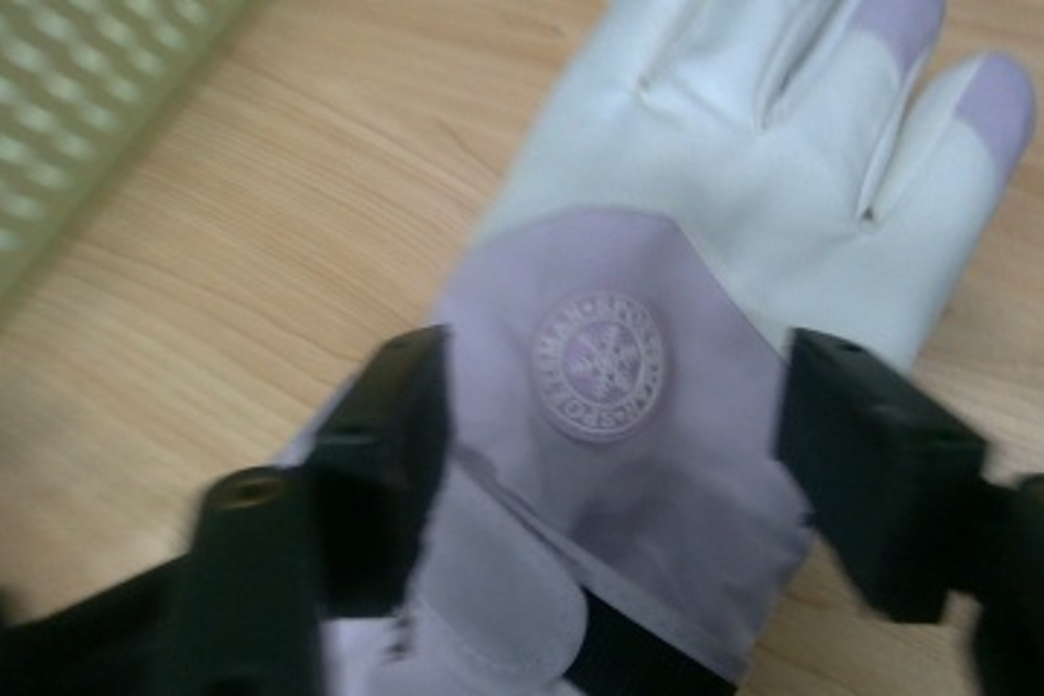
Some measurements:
Q: What's the straight distance from the round snowflake badge at (598, 349) over to the glove at (735, 204)?
A: 3.9 cm
